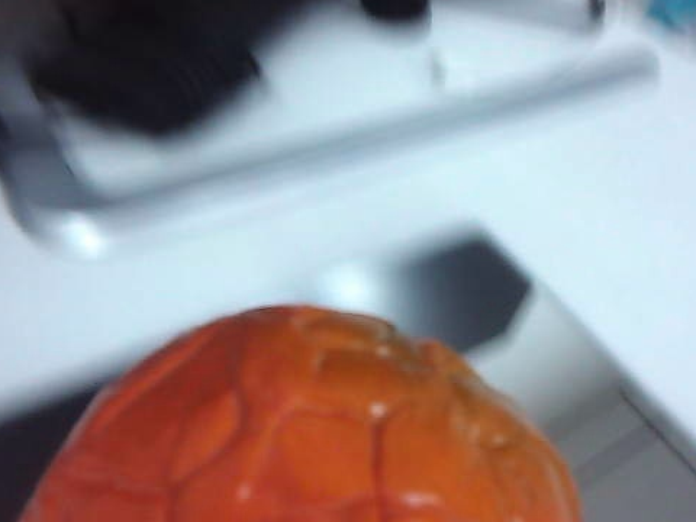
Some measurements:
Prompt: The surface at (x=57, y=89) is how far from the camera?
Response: 26.7 centimetres

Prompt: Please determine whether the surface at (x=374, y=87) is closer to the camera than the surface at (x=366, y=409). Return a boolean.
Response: false

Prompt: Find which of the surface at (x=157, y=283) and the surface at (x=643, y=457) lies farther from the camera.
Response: the surface at (x=157, y=283)

